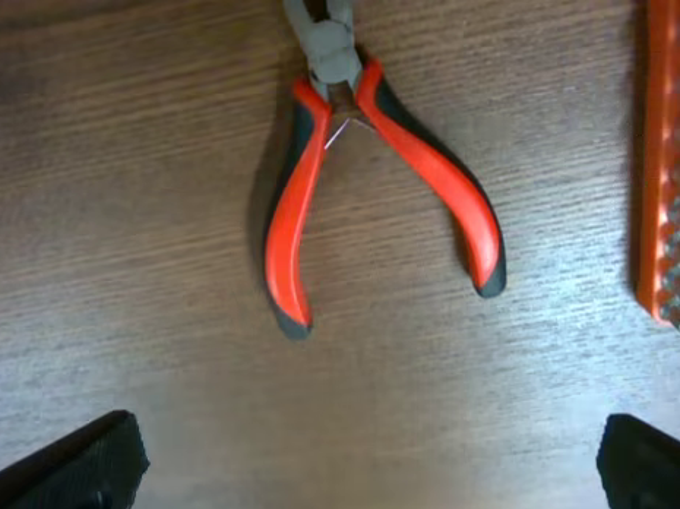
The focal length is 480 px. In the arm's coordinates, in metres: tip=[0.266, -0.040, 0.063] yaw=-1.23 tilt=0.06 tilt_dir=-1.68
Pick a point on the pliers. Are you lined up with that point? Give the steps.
Pliers: pixel (326, 37)
Where the gripper would land: (355, 269)
Error right in the picture ≈ -0.007 m
Error up in the picture ≈ 0.071 m
Picture right, in the arm's axes = (cos(yaw), sin(yaw)) = (cos(-1.23), sin(-1.23)) = (0.334, -0.942)
Picture up, in the arm's axes = (-sin(yaw), cos(yaw)) = (0.942, 0.334)
Move = error right × picture right + error up × picture up = -0.007 × (0.334, -0.942) + 0.071 × (0.942, 0.334) = (0.065, 0.030) m
Goal = tip + move = (0.266, -0.040) + (0.065, 0.030) = (0.331, -0.010) m
Distance to move = √(0.065² + 0.030²) = 0.072 m
Lined up (within 0.02 m)? 0.072 ≥ 0.02, so no
